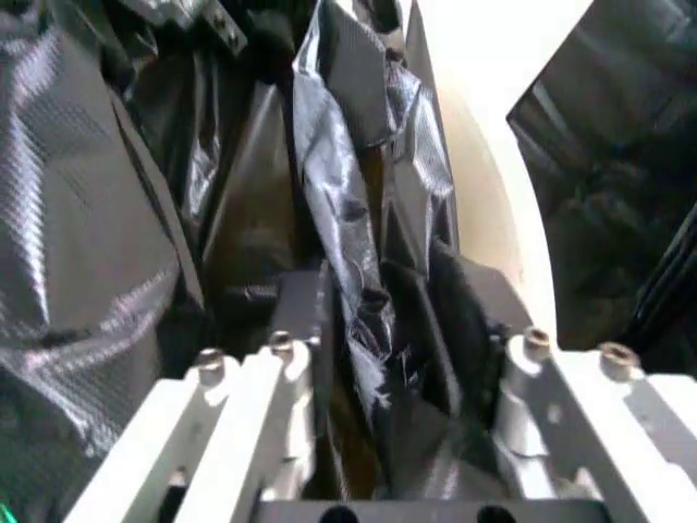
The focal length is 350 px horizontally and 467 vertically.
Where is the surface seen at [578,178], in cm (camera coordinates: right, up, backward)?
(22.3, 5.8, -33.0)

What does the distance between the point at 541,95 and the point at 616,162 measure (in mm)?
79

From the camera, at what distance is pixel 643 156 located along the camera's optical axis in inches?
11.39

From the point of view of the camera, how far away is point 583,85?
1.012 feet

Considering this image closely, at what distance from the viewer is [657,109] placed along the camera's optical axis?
275mm

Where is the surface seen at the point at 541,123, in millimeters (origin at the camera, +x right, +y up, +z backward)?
(192, 99, -338)

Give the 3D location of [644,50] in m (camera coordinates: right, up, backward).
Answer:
(0.237, 0.123, -0.274)

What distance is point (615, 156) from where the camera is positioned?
0.998 feet

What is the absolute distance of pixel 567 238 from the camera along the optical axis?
352 mm

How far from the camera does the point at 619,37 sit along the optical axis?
0.932 feet

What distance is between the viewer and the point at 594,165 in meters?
0.318

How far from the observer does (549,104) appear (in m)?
0.331

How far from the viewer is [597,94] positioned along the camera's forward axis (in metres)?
0.303
